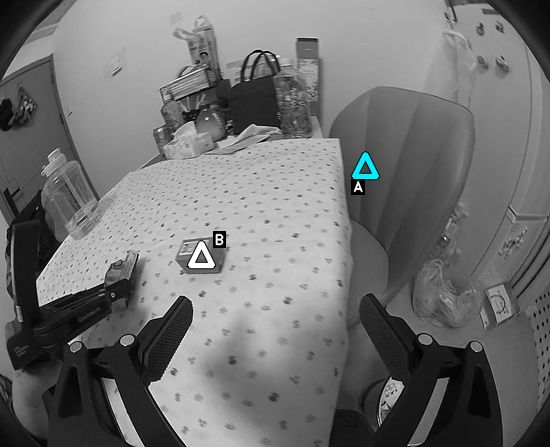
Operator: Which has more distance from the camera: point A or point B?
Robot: Point A
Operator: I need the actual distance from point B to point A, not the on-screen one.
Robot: About 57.6 cm
